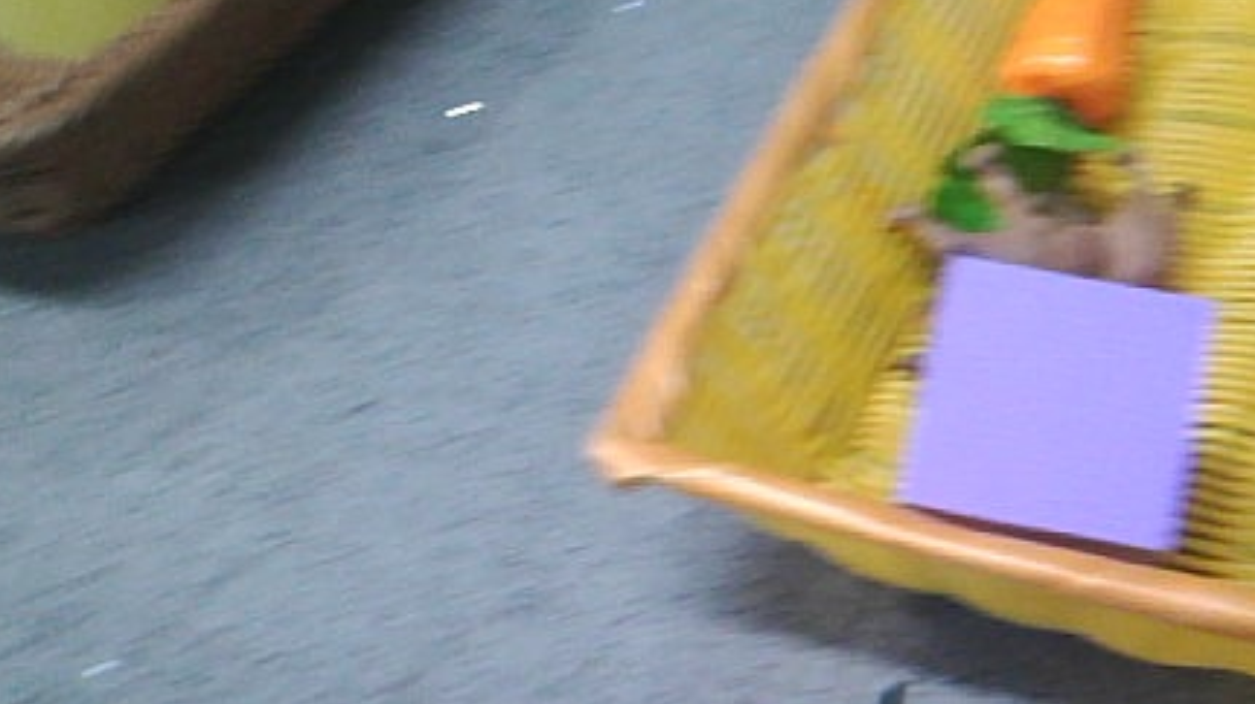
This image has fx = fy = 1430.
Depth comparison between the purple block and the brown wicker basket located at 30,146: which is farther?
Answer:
The brown wicker basket.
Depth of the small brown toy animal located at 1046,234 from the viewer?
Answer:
Approx. 40.4 cm.
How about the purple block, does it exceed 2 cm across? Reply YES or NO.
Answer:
YES.
